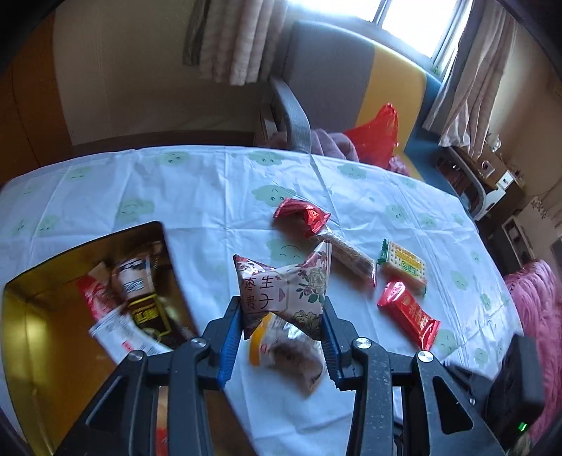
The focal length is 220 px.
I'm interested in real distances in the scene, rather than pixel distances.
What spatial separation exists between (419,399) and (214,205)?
29.6cm

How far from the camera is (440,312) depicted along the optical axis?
276 millimetres

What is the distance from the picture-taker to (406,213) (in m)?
0.386

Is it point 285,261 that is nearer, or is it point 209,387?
point 209,387

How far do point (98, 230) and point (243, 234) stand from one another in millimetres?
212

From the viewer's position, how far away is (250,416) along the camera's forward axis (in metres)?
0.158

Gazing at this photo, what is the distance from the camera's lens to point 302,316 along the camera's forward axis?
10.3cm

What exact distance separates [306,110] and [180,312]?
971 millimetres

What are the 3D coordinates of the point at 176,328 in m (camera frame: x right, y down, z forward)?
(-0.093, 0.076, 0.171)

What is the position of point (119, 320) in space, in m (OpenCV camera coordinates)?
(-0.143, 0.068, 0.145)

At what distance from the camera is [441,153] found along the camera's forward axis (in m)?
1.048

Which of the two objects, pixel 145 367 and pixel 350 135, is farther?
pixel 350 135

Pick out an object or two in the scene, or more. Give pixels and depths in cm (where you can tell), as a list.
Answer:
- gold-lined box [21,316]
- floral snack packet [285,288]: 10.4 cm

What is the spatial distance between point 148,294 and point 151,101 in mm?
1307

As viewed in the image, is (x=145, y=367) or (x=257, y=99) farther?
(x=257, y=99)

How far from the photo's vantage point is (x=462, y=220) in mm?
468

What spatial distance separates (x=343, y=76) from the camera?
2.380ft

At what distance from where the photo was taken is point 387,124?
57.9cm
